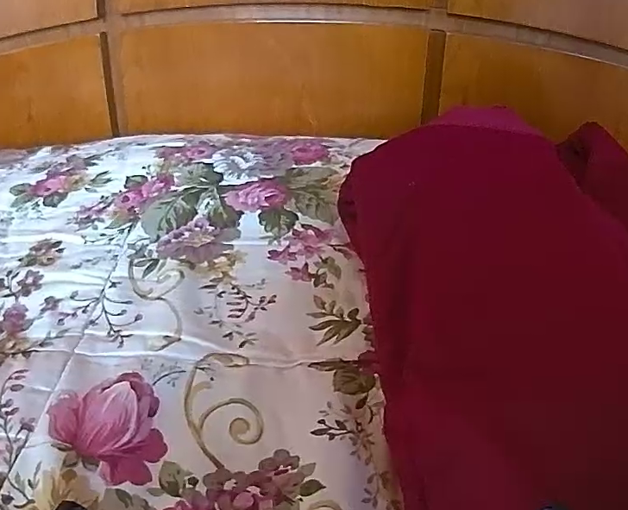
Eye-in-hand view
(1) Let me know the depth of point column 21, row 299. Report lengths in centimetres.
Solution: Around 32.1 centimetres.
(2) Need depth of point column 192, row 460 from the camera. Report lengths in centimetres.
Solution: Around 21.2 centimetres.
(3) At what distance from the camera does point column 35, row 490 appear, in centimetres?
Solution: Around 19.0 centimetres.
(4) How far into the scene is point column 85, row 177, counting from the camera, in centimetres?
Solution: Around 47.7 centimetres.
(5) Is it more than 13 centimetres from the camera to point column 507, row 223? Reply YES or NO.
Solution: YES.
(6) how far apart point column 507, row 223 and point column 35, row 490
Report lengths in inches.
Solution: Around 10.4 inches.
